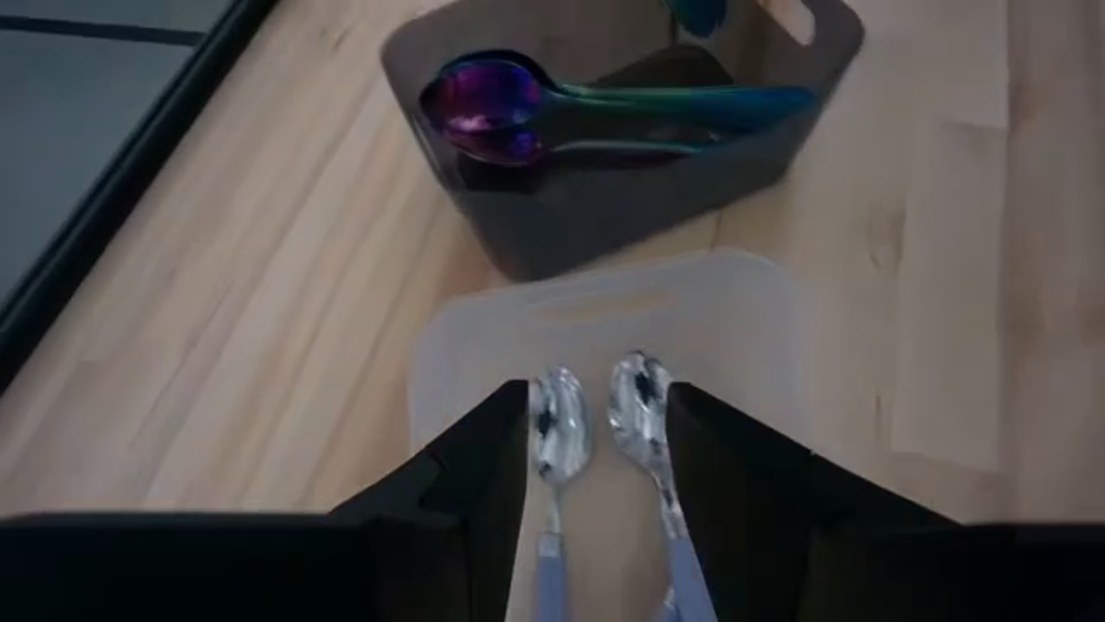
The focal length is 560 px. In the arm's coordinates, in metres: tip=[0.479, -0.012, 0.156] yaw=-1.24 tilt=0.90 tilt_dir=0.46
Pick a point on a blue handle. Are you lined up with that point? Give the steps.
Blue handle: pixel (549, 546)
Where the gripper would land if lowered vertically: (635, 538)
Offset right in the picture ≈ -0.036 m
Offset up in the picture ≈ -0.003 m
Picture right, in the arm's axes = (cos(yaw), sin(yaw)) = (cos(-1.24), sin(-1.24)) = (0.325, -0.946)
Picture up, in the arm's axes = (-sin(yaw), cos(yaw)) = (0.946, 0.325)
Move = offset right * picture right + offset up * picture up = -0.036 * (0.325, -0.946) + (-0.003) * (0.946, 0.325) = (-0.015, 0.033) m
New position = tip + move = (0.479, -0.012) + (-0.015, 0.033) = (0.464, 0.021) m
Length of the move = sqrt((-0.015)^2 + 0.033^2) = 0.036 m
Lined up (within 0.02 m)? 0.036 >= 0.02, so no
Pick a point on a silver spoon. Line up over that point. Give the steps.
Silver spoon: pixel (558, 429)
Where the gripper would land if lowered vertically: (635, 538)
Offset right in the picture ≈ -0.030 m
Offset up in the picture ≈ 0.044 m
Picture right, in the arm's axes = (cos(yaw), sin(yaw)) = (cos(-1.24), sin(-1.24)) = (0.325, -0.946)
Picture up, in the arm's axes = (-sin(yaw), cos(yaw)) = (0.946, 0.325)
Move = offset right * picture right + offset up * picture up = -0.030 * (0.325, -0.946) + 0.044 * (0.946, 0.325) = (0.032, 0.043) m
New position = tip + move = (0.479, -0.012) + (0.032, 0.043) = (0.511, 0.031) m
Length of the move = sqrt(0.032^2 + 0.043^2) = 0.054 m
Lined up before moving (within 0.02 m)? 0.054 >= 0.02, so no
